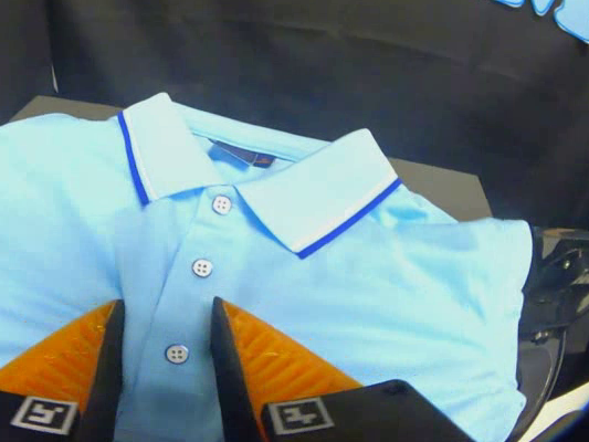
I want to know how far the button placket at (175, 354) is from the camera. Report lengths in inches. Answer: about 5.3 in
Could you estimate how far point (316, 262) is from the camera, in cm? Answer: about 18.1 cm
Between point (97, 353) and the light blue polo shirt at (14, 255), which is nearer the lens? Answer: point (97, 353)
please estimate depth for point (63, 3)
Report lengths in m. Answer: about 0.455 m
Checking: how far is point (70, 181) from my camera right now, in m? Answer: about 0.178 m
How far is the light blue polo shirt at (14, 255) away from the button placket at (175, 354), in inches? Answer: about 4.0 in
